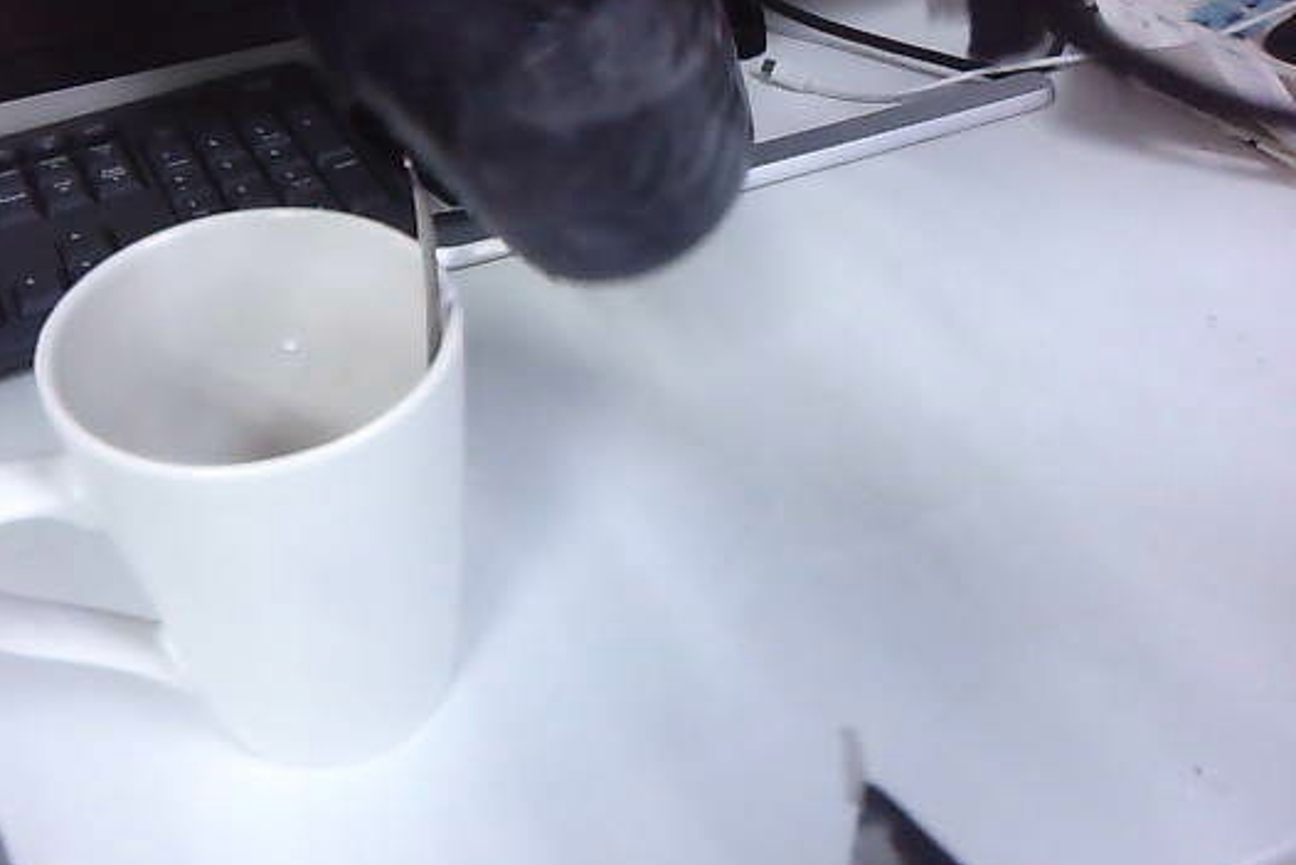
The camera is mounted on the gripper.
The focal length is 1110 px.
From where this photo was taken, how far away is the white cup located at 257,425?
28.9 centimetres
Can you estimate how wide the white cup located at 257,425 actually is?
9.7 centimetres
